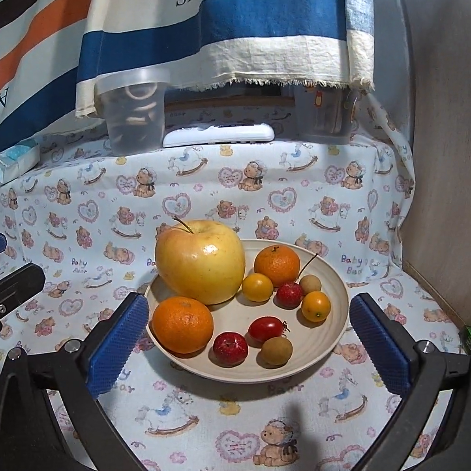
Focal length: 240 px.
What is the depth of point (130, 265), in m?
0.30
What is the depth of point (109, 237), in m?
0.29
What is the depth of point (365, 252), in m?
0.30
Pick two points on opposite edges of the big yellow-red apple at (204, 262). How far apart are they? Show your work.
True size ≈ 8.3 cm
Edge pixels: (155, 262), (244, 262)
Size in pixels = 244 − 155 = 89 px
